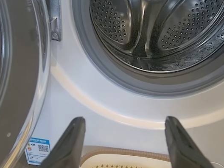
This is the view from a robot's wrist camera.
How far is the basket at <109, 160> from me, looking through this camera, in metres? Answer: 0.506 m
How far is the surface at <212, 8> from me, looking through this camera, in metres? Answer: 0.332 m
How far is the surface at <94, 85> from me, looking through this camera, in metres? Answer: 0.428 m
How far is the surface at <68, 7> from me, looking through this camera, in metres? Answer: 0.351 m
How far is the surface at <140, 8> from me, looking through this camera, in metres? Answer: 0.347 m
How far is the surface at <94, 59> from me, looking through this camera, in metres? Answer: 0.396 m
